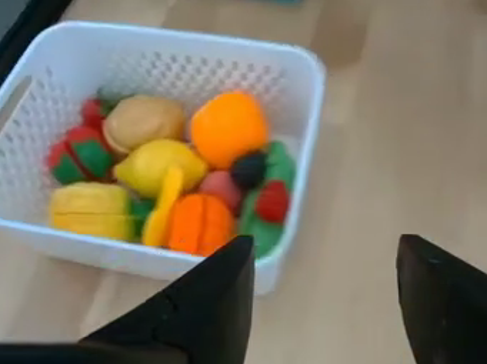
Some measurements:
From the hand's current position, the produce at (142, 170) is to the left.
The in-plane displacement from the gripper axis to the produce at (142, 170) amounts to 0.106 meters to the left and 0.044 meters down.
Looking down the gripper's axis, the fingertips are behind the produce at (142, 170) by 0.188 meters.
